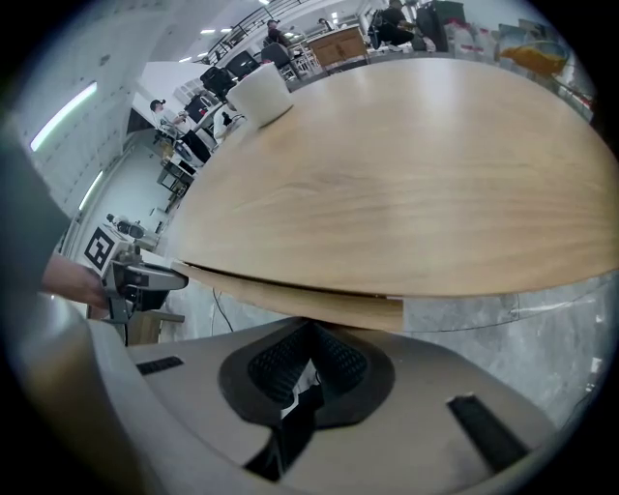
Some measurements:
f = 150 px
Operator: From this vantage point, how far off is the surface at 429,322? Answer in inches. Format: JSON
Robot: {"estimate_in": 13.0}
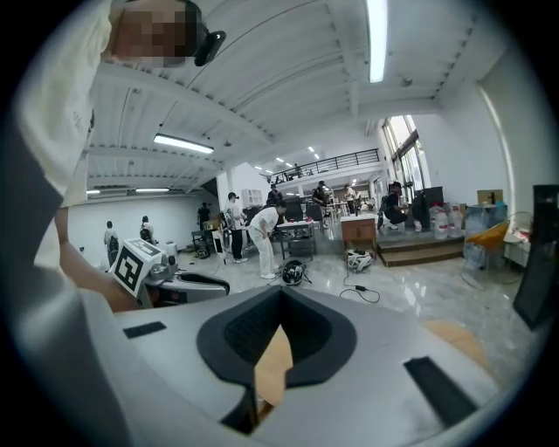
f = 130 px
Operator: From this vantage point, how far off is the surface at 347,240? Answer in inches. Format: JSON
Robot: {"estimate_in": 94.5}
